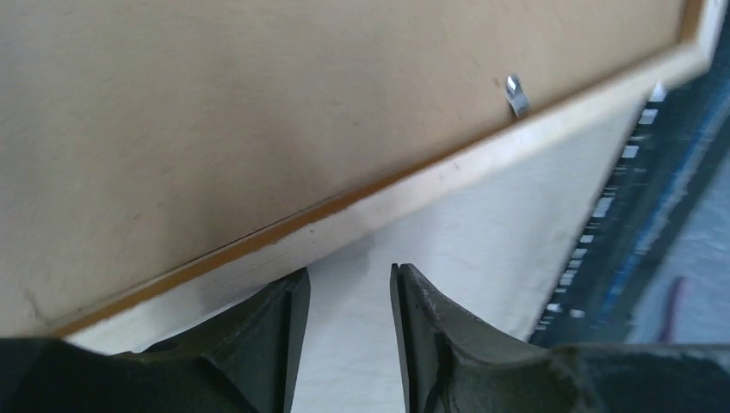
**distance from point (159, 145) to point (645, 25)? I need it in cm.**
21.6 centimetres

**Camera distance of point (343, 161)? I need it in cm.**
13.9 centimetres

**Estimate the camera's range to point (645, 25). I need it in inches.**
6.9 inches

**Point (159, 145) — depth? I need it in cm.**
10.9 centimetres

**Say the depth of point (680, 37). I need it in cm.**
18.8 centimetres

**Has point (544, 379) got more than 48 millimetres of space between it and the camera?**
No

